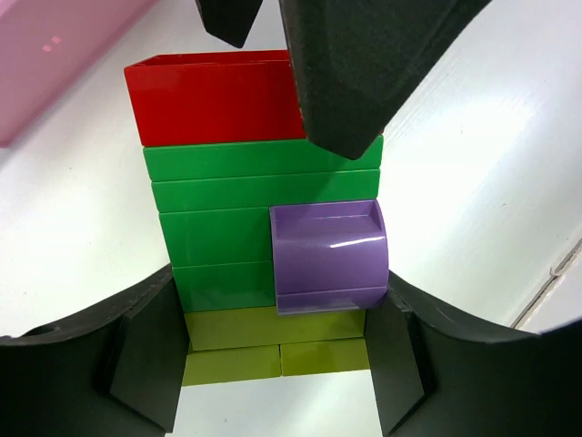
In camera coordinates, the point at (205, 127) has a depth of 9.0 centimeters.
The point at (193, 192) and the point at (314, 190) are 3.4 centimeters apart.
Of the point at (193, 192) and the point at (496, 31), the one in front from the camera's view is the point at (193, 192).
Of the point at (462, 408) and the point at (296, 212), the lower depth value goes to the point at (462, 408).
The distance between the lens and the point at (314, 190) is 10.1 centimeters.
